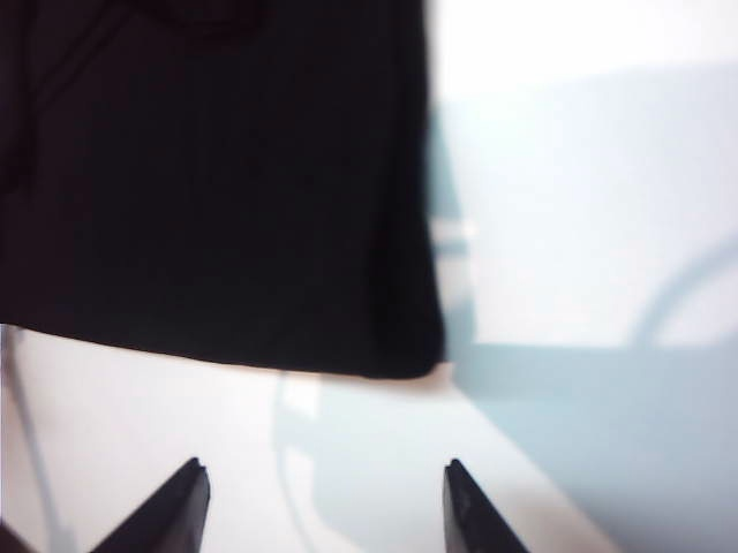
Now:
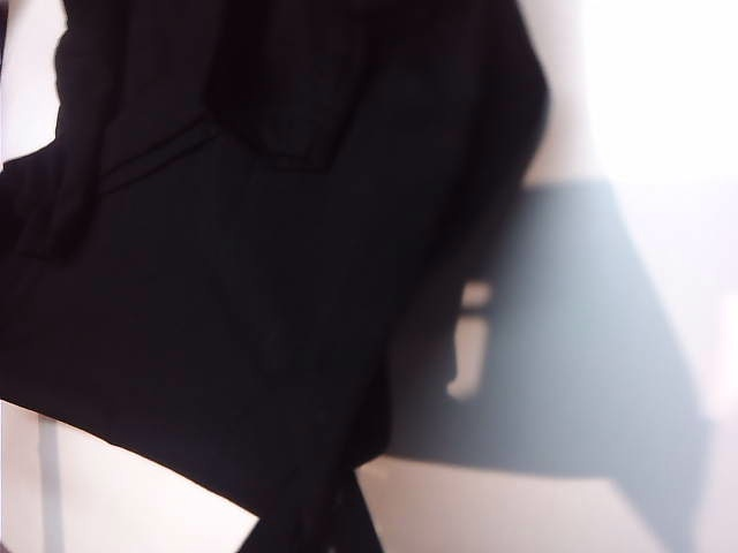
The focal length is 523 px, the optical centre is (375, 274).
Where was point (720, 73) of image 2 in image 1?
out of view
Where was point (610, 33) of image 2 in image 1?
out of view
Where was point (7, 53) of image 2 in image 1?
out of view
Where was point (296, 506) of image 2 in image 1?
on the gripper
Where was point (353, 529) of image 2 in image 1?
on the gripper
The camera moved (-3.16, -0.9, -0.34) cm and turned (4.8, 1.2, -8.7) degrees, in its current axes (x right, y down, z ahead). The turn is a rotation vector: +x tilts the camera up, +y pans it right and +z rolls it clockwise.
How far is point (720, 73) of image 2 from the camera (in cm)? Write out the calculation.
In image 1: out of view, so can't triangulate
Depth by eye: about 11.0 cm
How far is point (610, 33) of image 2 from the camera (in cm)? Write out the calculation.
In image 1: out of view, so can't triangulate
Depth by eye: about 12.6 cm
